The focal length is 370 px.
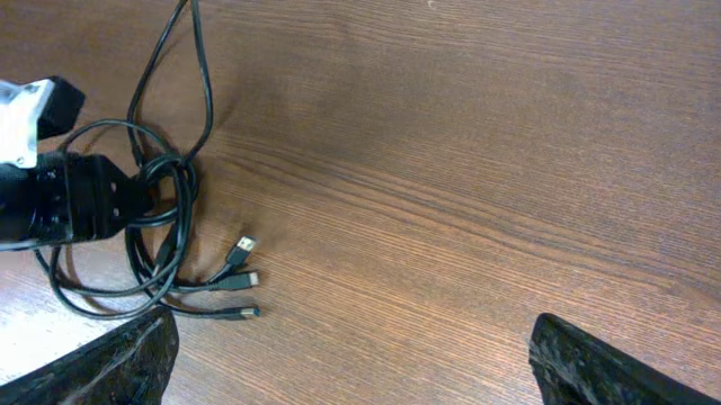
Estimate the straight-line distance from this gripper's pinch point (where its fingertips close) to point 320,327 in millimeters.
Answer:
225

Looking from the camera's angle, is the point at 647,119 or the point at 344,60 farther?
the point at 344,60

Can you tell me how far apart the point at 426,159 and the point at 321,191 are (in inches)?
3.92

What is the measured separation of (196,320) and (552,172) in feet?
1.10

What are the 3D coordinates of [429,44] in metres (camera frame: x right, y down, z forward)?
(0.071, -0.154, 0.360)

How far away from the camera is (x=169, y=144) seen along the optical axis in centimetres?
39.0

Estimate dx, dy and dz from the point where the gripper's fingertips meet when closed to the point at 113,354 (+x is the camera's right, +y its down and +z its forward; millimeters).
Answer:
(-47, -5, -25)

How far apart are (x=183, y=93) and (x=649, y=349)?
48.3 cm

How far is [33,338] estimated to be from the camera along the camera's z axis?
0.36 meters

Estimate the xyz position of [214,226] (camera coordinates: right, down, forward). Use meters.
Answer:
(-0.138, 0.025, 0.352)

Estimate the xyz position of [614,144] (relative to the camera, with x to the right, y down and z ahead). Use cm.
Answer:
(21.1, -4.6, 29.8)

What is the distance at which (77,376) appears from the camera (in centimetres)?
6.2

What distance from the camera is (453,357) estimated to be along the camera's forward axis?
11.00 inches

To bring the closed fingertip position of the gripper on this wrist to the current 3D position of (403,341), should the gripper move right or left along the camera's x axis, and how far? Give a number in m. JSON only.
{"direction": "right", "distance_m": 0.037}

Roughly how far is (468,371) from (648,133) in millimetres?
241

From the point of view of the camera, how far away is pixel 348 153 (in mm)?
344

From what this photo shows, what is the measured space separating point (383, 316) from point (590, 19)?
1.072 ft

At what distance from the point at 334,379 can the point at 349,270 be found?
0.09 meters

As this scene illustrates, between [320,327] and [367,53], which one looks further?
[367,53]

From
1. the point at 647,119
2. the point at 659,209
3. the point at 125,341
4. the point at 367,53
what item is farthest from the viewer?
the point at 367,53

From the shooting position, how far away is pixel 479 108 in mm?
330

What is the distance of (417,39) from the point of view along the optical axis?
1.193 ft

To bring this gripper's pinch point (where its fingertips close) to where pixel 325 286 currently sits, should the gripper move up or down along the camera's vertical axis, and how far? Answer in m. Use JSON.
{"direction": "down", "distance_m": 0.039}

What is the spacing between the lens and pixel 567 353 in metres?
0.08

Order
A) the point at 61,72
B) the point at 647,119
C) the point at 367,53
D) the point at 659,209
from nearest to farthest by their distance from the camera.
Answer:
1. the point at 659,209
2. the point at 647,119
3. the point at 367,53
4. the point at 61,72

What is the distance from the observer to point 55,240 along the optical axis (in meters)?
0.26

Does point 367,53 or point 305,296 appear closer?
point 305,296
